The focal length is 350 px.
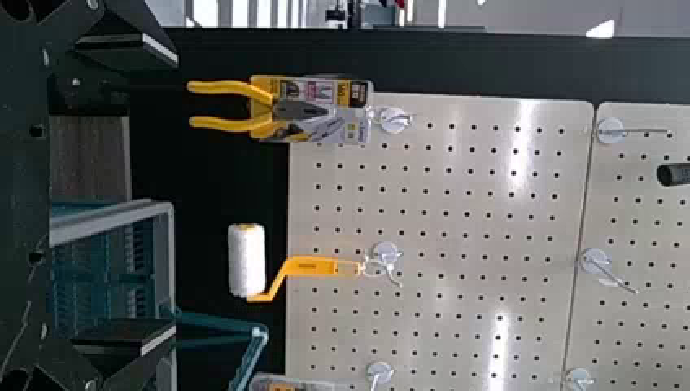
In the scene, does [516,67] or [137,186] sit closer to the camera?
[516,67]

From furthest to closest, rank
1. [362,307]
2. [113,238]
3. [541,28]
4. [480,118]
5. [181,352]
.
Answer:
[541,28]
[181,352]
[362,307]
[480,118]
[113,238]

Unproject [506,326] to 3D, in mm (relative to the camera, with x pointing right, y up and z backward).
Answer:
(227, -186, -492)

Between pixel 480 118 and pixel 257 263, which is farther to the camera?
pixel 480 118

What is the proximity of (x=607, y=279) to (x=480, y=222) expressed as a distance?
7.65 inches

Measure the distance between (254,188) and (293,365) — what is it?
263mm

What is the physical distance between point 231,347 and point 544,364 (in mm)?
459

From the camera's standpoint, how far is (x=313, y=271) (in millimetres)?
435

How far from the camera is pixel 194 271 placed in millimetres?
526

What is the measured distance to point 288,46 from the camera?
48.3cm

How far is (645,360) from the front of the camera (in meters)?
0.491

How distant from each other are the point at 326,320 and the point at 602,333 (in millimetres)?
389

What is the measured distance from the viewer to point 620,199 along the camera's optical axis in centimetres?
46.7

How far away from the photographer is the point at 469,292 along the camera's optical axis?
1.599 feet

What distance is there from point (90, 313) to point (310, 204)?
29.3cm

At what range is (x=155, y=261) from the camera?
39.8 centimetres

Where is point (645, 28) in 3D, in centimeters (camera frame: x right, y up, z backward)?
(178.3, 98.7, -207.9)

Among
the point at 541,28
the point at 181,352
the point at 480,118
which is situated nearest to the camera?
the point at 480,118

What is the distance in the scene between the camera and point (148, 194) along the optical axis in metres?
0.518

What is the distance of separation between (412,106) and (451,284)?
0.248 meters

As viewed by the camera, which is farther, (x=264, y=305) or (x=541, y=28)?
(x=541, y=28)

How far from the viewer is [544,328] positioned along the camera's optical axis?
491 millimetres

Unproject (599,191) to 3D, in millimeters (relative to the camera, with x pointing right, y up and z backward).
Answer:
(340, 4, -466)
